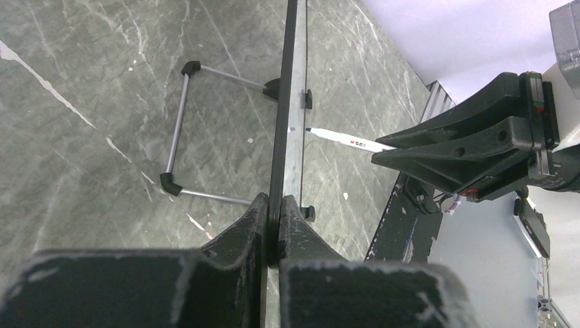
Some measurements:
Which one is less deep in the scene, the surface at column 139, row 75 or the surface at column 563, row 224?
A. the surface at column 139, row 75 B. the surface at column 563, row 224
Answer: A. the surface at column 139, row 75
So how far away from us is the surface at column 182, row 209 in this picture?
A. 0.285 m B. 0.120 m C. 0.185 m
Answer: A. 0.285 m
Between the surface at column 563, row 224 and the surface at column 182, row 209, how far is it?
A. 2.104 m B. 0.985 m C. 4.494 m
Answer: B. 0.985 m
Has the surface at column 79, row 39 got more than 0.1 m of space between it and the camera?
A. No B. Yes
Answer: B. Yes
Along the viewing direction, how far away is the surface at column 273, row 31?
A. 1.762 m B. 0.442 m C. 0.882 m D. 3.520 m
Answer: B. 0.442 m
